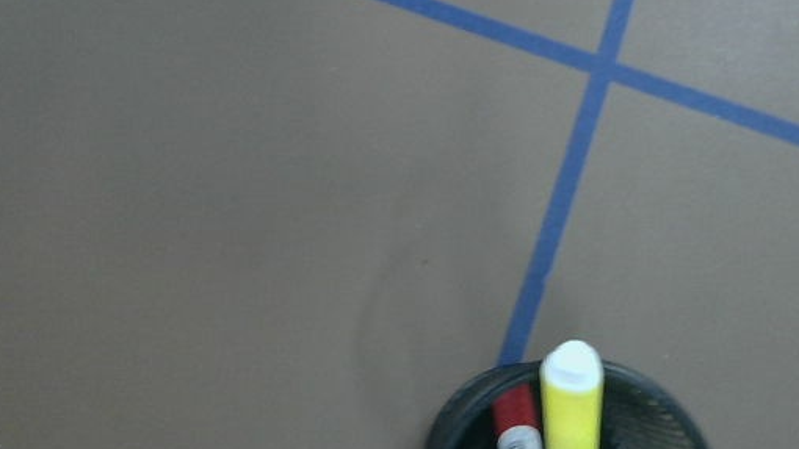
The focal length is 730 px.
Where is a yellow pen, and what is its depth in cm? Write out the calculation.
Pixel: (572, 377)
Edge pixels: (544, 426), (599, 426)
Span in the image = 599 - 544 = 55 px
True span ≈ 1.6 cm
Distance from the camera = focal length × true span / span in the image = 730 × 1.6 / 55 = 21.2 cm
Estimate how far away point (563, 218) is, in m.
0.325
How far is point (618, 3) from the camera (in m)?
0.353
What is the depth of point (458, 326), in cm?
30.9
